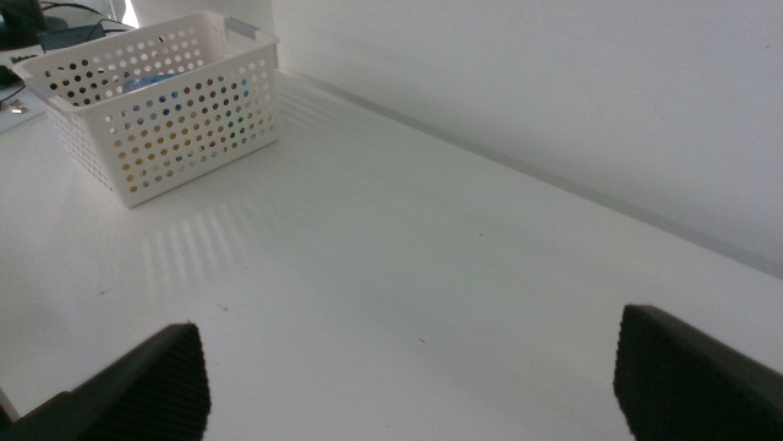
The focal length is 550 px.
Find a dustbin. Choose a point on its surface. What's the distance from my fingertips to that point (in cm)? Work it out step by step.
Where the fingertips would meet: at (417, 373), depth ~ 11.9 cm
Dustbin: at (171, 116), depth ~ 63.7 cm
Forward = object depth - fingertip depth = 63.7 - 11.9 = 51.8 cm
Right of the fingertips ~ -25.0 cm
Down from the fingertips ~ -15.4 cm
Straight-line distance = sqrt(forward**2 + right**2 + down**2) = sqrt(51.8**2 + (-25.0)**2 + (-15.4)**2) = 59.5 cm
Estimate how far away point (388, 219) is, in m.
0.641
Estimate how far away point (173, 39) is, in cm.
79.2
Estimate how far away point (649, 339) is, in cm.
10.3
